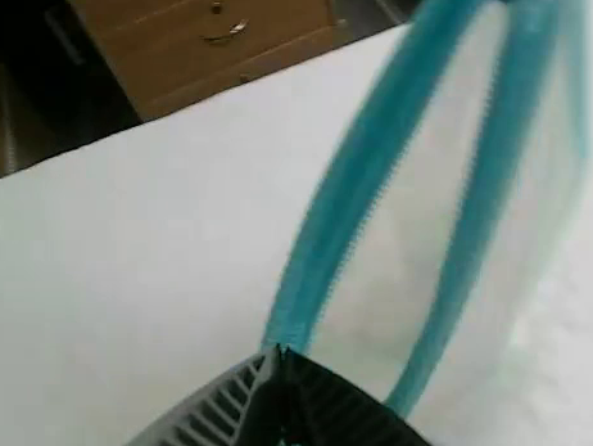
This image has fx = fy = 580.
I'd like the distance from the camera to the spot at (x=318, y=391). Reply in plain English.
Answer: The depth of the spot at (x=318, y=391) is 117 mm.
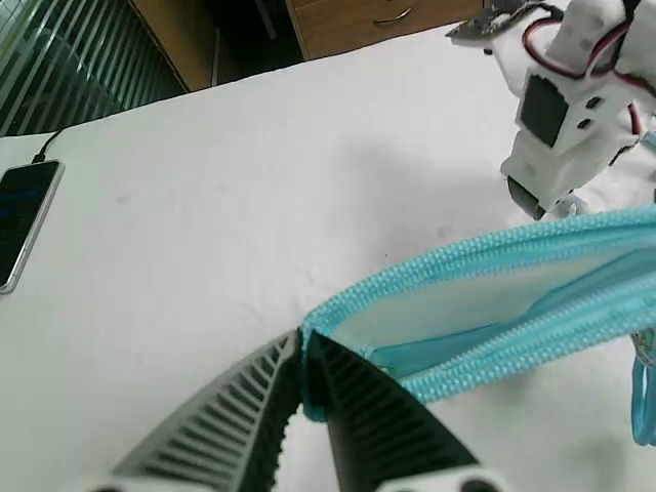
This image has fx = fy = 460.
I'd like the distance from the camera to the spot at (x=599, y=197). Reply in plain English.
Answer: The depth of the spot at (x=599, y=197) is 352 mm.
